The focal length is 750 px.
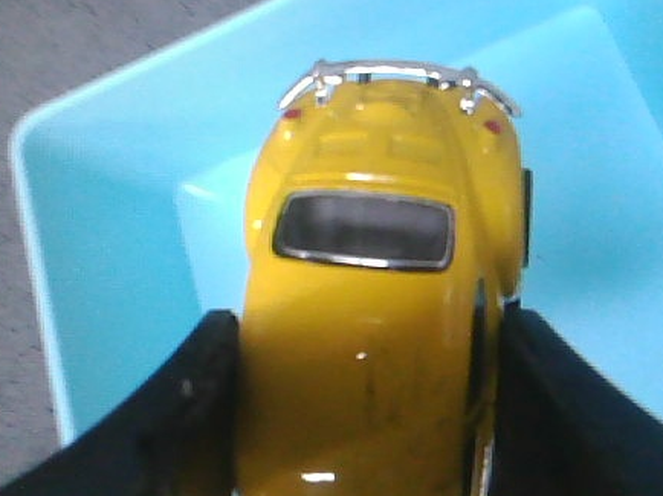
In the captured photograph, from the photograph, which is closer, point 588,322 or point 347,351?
point 347,351

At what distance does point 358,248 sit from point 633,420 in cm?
4.0

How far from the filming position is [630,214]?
0.309 metres

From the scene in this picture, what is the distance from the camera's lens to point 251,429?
104mm

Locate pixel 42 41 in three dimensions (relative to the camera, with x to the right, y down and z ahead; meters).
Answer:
(-0.164, -0.118, 0.432)

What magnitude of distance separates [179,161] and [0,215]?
0.452 feet

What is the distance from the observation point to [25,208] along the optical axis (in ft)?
0.924

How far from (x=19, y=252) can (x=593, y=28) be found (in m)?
0.313

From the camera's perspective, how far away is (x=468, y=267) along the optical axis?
0.102 metres

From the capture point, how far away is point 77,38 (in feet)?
1.390

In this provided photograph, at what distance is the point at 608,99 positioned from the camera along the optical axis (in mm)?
319

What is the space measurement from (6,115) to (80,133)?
0.159m

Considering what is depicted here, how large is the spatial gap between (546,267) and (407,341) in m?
0.232

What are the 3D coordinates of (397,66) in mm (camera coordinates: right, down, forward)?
(11, -30, 122)

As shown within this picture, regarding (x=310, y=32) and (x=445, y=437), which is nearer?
(x=445, y=437)

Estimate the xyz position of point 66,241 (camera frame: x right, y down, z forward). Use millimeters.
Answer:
(-98, -3, 286)

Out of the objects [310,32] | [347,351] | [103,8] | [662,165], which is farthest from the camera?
[103,8]

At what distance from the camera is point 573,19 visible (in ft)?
1.059

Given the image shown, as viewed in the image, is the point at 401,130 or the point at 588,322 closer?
the point at 401,130

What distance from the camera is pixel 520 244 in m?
0.115

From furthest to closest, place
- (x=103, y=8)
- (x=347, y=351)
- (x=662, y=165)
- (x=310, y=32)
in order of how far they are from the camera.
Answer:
(x=103, y=8)
(x=662, y=165)
(x=310, y=32)
(x=347, y=351)

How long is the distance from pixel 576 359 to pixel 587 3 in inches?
10.41

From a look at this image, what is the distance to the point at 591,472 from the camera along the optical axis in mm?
71
